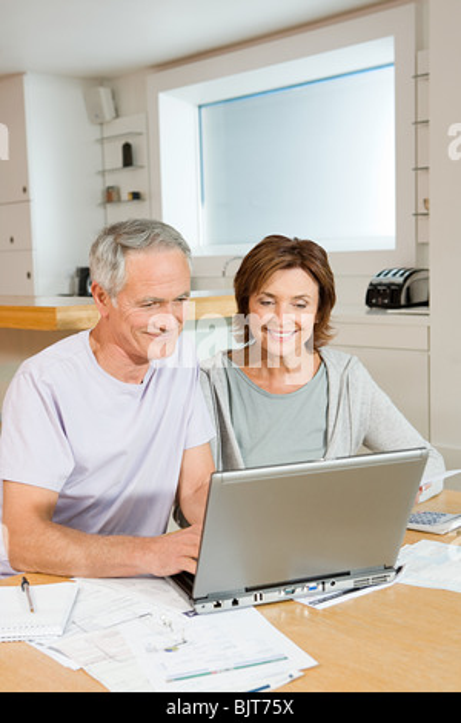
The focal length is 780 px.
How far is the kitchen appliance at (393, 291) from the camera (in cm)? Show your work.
Edge pixels: (366, 289), (429, 287)
Real size parallel to the image plane ≈ 30.1 cm
Size in pixels = √((429 - 366)² + (289 - 287)²) = 63 px
Distance = focal length · real size / size in pixels = 780 · 30.1 / 63 = 372.7 cm
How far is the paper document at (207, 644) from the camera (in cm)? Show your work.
Edge pixels: (140, 670), (316, 662)
Real size parallel to the image plane ≈ 23.8 cm
Size in pixels = √((316 - 140)² + (670 - 662)²) = 176 px
Distance = focal length · real size / size in pixels = 780 · 23.8 / 176 = 105.5 cm
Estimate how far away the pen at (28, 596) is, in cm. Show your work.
Edge pixels: (23, 576), (31, 613)
Real size parallel to the image plane ≈ 6.1 cm
Size in pixels = √((31 - 23)² + (613 - 576)²) = 38 px
Distance = focal length · real size / size in pixels = 780 · 6.1 / 38 = 125.2 cm
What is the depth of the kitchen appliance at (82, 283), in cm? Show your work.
Edge pixels: (82, 266), (84, 297)
Real size parallel to the image plane ≈ 21.4 cm
Size in pixels = √((84 - 82)² + (297 - 266)²) = 31 px
Distance = focal length · real size / size in pixels = 780 · 21.4 / 31 = 538.5 cm
